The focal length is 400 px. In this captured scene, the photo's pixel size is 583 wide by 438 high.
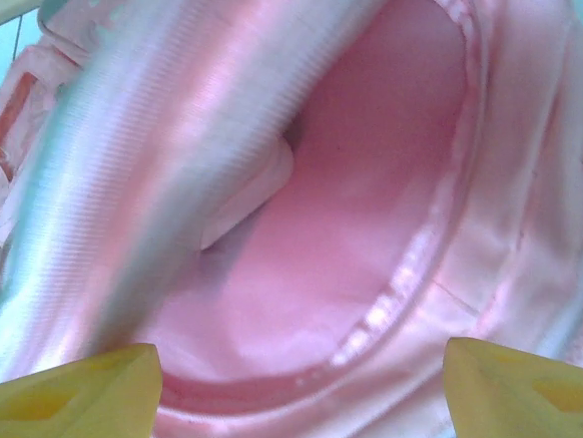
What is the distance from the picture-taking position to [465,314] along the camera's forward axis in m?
0.163

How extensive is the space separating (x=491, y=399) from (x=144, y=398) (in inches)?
2.76

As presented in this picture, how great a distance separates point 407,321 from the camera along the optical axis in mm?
171

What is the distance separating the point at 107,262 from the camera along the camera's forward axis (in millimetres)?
92

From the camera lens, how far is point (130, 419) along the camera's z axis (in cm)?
7.9

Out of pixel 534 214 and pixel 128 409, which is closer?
pixel 128 409

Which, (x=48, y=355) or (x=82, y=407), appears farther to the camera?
(x=48, y=355)

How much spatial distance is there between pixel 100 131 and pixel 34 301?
0.042m

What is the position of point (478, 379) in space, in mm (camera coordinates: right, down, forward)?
(36, 31, 76)

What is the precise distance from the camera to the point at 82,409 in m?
0.064

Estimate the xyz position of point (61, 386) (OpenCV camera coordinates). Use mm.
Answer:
(-42, 31, 72)

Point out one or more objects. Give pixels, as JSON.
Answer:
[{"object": "flat pink pencil case", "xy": [251, 197]}]

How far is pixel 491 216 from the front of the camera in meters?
0.165

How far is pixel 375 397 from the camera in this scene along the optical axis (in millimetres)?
171

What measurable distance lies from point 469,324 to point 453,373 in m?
0.084

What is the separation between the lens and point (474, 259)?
0.164 m

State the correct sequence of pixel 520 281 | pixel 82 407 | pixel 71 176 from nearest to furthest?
pixel 82 407 < pixel 71 176 < pixel 520 281

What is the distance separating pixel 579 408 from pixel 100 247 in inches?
3.95
